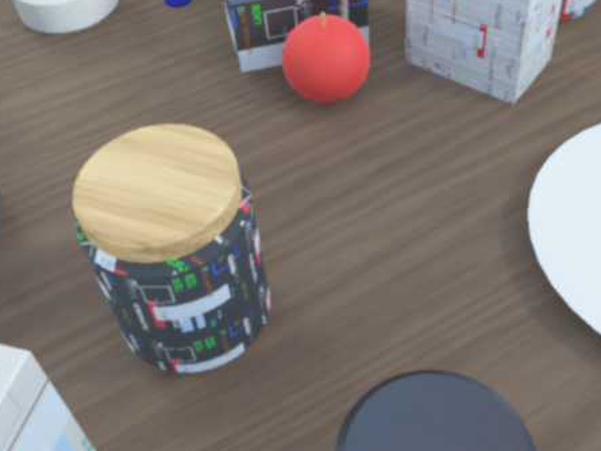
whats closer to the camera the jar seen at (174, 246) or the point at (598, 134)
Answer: jar seen at (174, 246)
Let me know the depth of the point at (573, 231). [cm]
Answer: 46.7
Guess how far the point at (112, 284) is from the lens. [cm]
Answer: 38.1
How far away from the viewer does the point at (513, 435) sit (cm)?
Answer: 28.8
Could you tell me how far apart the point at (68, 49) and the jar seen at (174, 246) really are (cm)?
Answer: 34.2
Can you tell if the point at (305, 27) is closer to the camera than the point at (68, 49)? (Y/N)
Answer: Y
